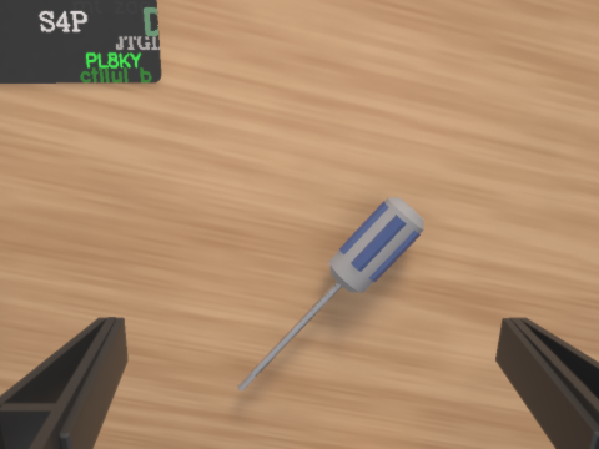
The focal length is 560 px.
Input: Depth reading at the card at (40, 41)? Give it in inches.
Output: Around 7.9 in
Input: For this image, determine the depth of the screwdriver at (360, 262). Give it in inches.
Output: Around 8.7 in
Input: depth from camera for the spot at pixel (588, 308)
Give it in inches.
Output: Around 10.2 in
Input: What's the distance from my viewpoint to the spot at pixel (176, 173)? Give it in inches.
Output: Around 8.8 in
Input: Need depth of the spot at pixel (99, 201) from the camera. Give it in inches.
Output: Around 8.8 in
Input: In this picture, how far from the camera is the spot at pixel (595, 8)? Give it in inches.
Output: Around 8.4 in
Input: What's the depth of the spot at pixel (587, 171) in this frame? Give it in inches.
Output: Around 9.3 in
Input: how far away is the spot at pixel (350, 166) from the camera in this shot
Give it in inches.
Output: Around 8.9 in
